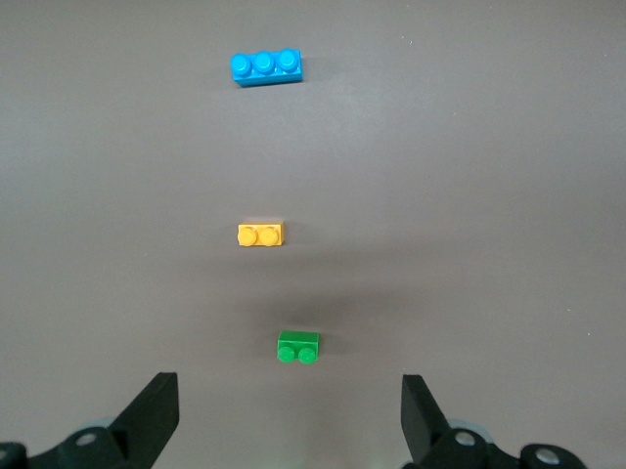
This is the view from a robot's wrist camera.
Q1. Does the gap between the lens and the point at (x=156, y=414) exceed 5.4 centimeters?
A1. yes

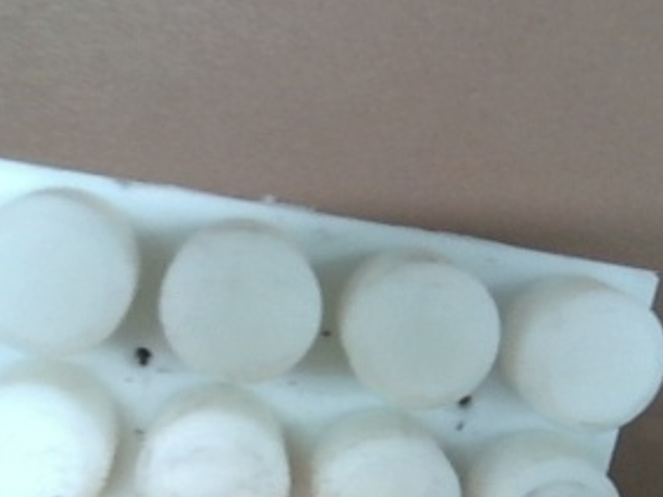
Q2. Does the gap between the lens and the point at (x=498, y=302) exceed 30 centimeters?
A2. no

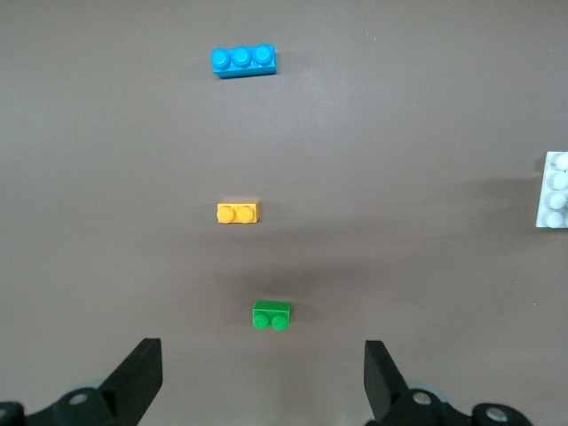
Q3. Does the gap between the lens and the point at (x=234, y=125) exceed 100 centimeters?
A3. no

